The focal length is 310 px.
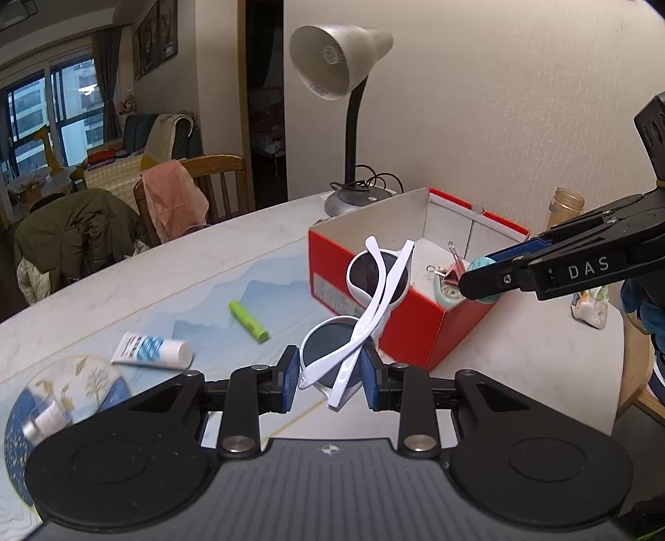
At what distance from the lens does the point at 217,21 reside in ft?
4.742

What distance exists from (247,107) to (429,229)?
1.942 metres

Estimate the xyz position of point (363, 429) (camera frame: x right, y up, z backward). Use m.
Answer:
(0.035, -0.157, -0.294)

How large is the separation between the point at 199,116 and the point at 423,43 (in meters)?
1.689

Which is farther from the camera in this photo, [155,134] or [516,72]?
[155,134]

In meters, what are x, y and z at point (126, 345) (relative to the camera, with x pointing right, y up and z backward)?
(-0.275, -0.092, -0.351)

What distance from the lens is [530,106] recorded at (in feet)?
1.645

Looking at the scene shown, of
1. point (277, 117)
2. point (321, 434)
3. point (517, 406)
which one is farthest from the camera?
point (277, 117)

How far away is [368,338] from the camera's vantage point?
5.92 inches

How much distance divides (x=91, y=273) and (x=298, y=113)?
107.9 centimetres

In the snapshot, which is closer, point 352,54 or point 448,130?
point 352,54

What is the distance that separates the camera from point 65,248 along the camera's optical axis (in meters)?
0.896

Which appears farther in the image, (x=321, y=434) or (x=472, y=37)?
(x=472, y=37)

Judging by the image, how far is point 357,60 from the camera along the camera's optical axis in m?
0.381

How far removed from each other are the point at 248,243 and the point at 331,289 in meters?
0.254

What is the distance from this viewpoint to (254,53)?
354.3 centimetres

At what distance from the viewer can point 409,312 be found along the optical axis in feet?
1.034

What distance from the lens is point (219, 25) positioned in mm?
1474

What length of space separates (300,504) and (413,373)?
6.4 centimetres

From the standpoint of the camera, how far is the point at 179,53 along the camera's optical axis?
5.503 feet

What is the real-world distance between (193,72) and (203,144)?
21.26 inches

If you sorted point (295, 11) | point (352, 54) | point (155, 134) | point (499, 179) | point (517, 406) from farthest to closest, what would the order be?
point (155, 134), point (295, 11), point (499, 179), point (352, 54), point (517, 406)

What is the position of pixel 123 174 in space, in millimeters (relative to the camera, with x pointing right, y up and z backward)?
(-1721, 855, -2086)
